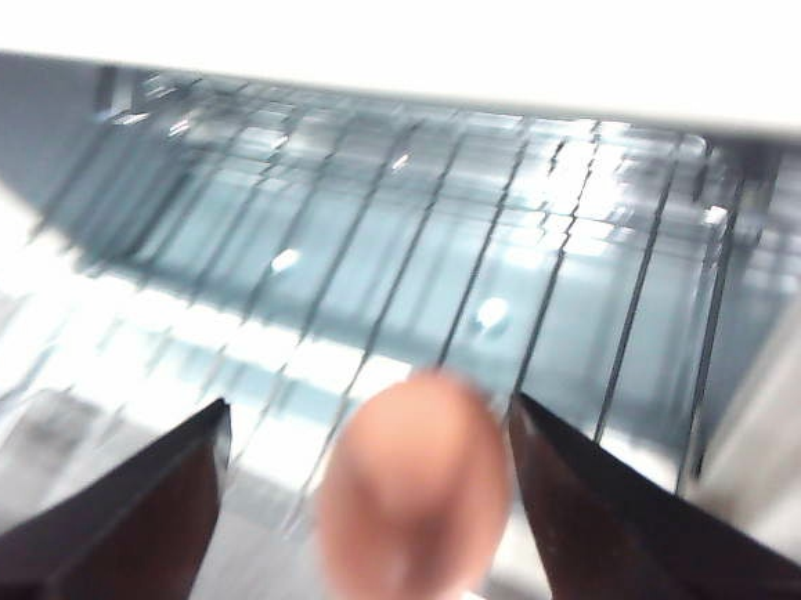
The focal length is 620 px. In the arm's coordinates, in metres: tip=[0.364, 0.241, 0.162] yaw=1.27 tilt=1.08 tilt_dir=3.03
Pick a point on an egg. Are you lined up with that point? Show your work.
Egg: pixel (414, 483)
Where the gripper would land, going straight down: (393, 442)
Offset right in the picture ≈ 0.004 m
Offset up in the picture ≈ -0.008 m
Picture right, in the arm's axes = (cos(yaw), sin(yaw)) = (cos(1.27), sin(1.27)) = (0.296, 0.955)
Picture up, in the arm's axes = (-sin(yaw), cos(yaw)) = (-0.955, 0.296)
Move = offset right * picture right + offset up * picture up = 0.004 * (0.296, 0.955) + (-0.008) * (-0.955, 0.296) = (0.009, 0.001) m
Goal = tip + move = (0.364, 0.241) + (0.009, 0.001) = (0.373, 0.242) m
Length of the move = sqrt(0.009^2 + 0.001^2) = 0.009 m
Lined up (within 0.02 m)? 0.009 < 0.02, so yes
